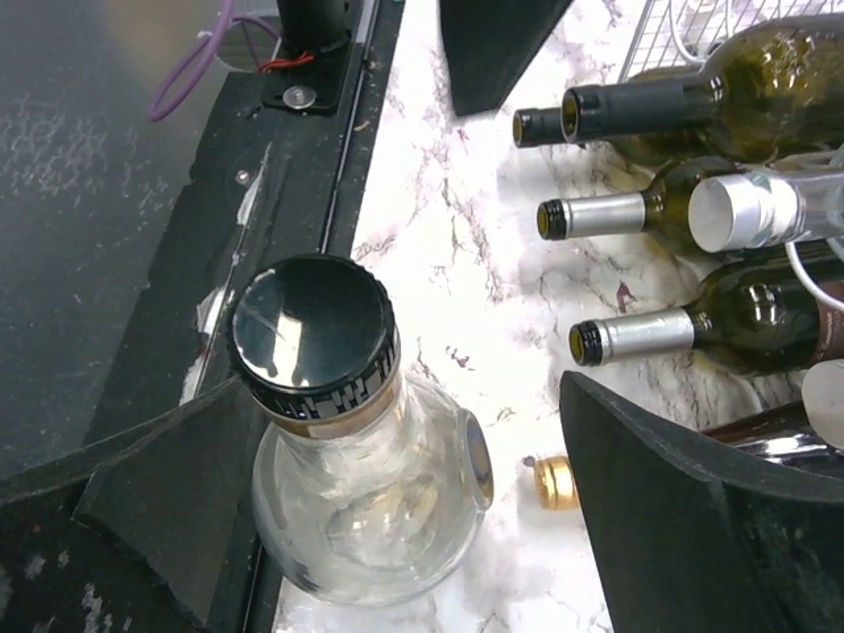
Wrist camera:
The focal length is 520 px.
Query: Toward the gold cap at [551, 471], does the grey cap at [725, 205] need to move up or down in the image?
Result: Down.
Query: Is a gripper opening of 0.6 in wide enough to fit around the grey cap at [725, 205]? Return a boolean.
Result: False
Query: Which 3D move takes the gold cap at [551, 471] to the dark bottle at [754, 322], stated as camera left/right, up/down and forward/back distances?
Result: 4.9 in to the right, then 3.2 in up, then 0.8 in forward.
